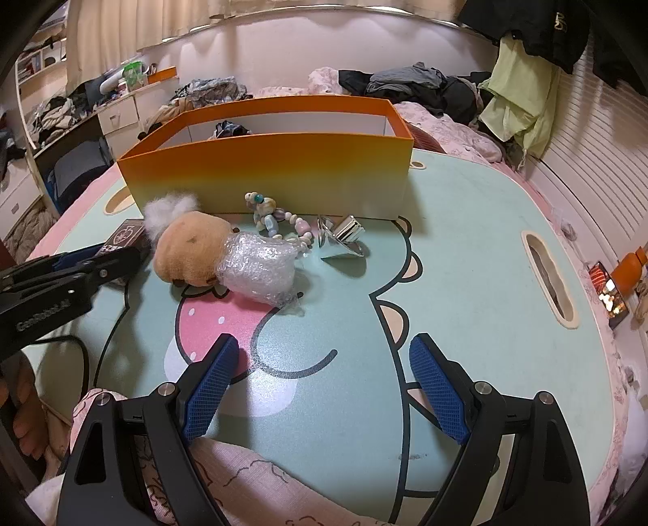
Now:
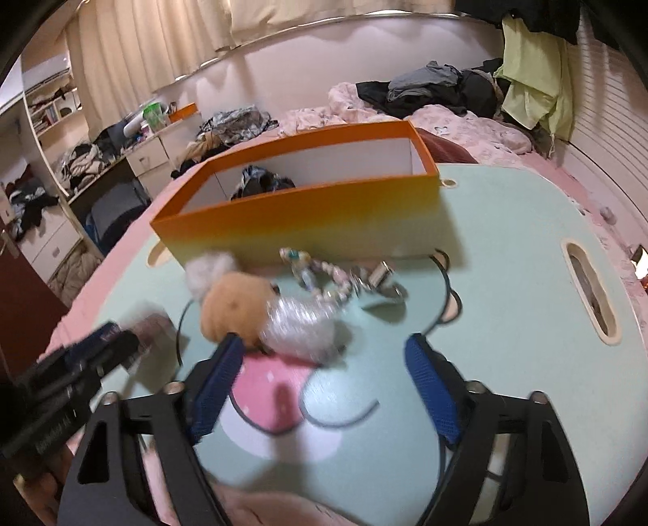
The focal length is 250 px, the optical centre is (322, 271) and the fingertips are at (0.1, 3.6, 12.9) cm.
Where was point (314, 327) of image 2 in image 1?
[275, 266]
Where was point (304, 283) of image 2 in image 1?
[266, 228]
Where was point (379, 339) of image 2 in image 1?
[338, 290]
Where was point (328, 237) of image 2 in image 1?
[295, 188]
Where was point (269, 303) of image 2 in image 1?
[229, 239]
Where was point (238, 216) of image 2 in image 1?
[208, 157]
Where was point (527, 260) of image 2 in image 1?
[487, 240]
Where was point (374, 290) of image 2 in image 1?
[338, 240]
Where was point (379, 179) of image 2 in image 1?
[354, 134]
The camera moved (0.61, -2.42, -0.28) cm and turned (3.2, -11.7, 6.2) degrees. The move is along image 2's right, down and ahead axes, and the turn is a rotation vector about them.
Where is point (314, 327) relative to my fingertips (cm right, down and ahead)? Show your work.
In image 1: (275, 266)
Lens distortion: small
Without the rotation = (275, 266) rotated by (-3.2, 11.7, -6.2) degrees = (327, 282)
Shift in y = 282 − 327 = -45 px
Pixels from centre = 282 − 271 = 11 px
Depth = (focal length × move down − pixels from centre × move ahead) / shift = (250 × (-2.42) − 11 × (-0.28)) / (-45) = (-605 − (-3.08)) / (-45) = -601.92 / (-45) = 13.4 cm
Right of the camera = (x − centre x) × depth / focal length = (314 − 322) × 13.4 / 250 = -0.4 cm
Down from the camera = (y − centre y) × depth / focal length = (327 − 271) × 13.4 / 250 = 3.0 cm
Offset = (right, down, depth) − fingertips = (-0.4, 3.0, 13.4) − (0.1, 3.6, 12.9) = (-0.5, -0.6, 0.5) cm
Between the fingers? maybe
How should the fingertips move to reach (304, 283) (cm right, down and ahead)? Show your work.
In image 1: (266, 228)
Lens distortion: small
Without the rotation = (266, 228) rotated by (-3.2, 11.7, -6.2) degrees = (315, 247)
Shift in y = 247 − 283 = -36 px
Pixels from centre = 247 − 271 = -24 px
Depth = (focal length × move down − pixels from centre × move ahead) / shift = (250 × (-2.42) − (-24) × (-0.28)) / (-36) = (-605 − 6.72) / (-36) = -611.72 / (-36) = 17.0 cm
Right of the camera = (x − centre x) × depth / focal length = (304 − 322) × 17.0 / 250 = -1.2 cm
Down from the camera = (y − centre y) × depth / focal length = (283 − 271) × 17.0 / 250 = 0.8 cm
Offset = (right, down, depth) − fingertips = (-1.2, 0.8, 17.0) − (0.1, 3.6, 12.9) = (-1.3, -2.8, 4.1) cm
Between the fingers? no
